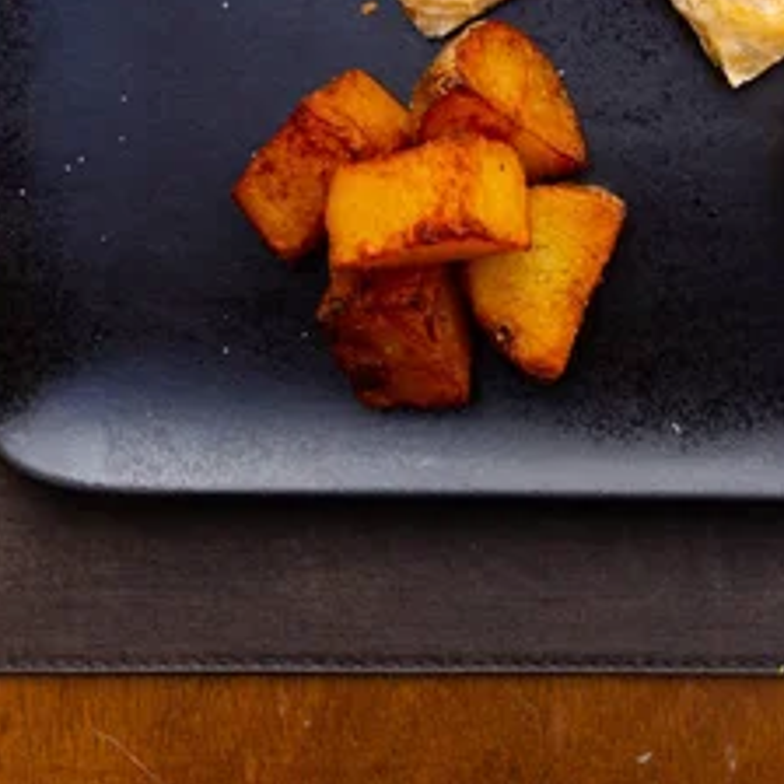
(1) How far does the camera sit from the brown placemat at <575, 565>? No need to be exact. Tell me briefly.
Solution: The brown placemat at <575, 565> sits 27 inches from the camera.
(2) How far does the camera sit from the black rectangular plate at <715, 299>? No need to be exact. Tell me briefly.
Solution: The black rectangular plate at <715, 299> sits 27 inches from the camera.
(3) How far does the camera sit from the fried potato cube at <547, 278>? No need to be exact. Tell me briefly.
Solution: The fried potato cube at <547, 278> sits 26 inches from the camera.
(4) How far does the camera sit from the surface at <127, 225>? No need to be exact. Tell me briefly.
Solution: The surface at <127, 225> sits 27 inches from the camera.
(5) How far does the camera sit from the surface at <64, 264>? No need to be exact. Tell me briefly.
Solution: The surface at <64, 264> sits 27 inches from the camera.
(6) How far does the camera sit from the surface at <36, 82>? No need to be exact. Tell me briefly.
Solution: The surface at <36, 82> sits 27 inches from the camera.
